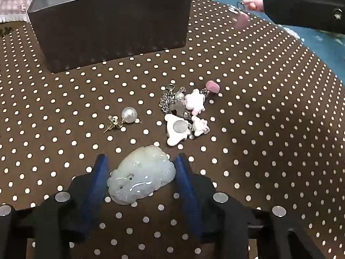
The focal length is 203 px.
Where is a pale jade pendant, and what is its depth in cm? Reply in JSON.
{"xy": [138, 178], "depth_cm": 11.5}
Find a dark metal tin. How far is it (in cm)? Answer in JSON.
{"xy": [109, 17], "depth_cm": 15.5}
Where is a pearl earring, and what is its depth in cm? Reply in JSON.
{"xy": [124, 116], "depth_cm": 14.4}
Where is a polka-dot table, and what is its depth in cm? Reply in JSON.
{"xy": [11, 151], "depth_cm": 13.4}
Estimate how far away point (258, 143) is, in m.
0.14
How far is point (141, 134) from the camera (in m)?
0.14
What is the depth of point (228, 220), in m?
0.06
